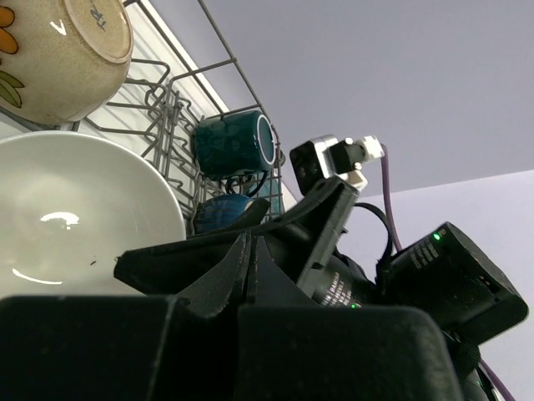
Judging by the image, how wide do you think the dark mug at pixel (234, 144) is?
4 in
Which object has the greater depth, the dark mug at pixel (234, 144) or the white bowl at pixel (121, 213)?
the dark mug
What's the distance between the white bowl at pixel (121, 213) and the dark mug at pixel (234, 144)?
10 in
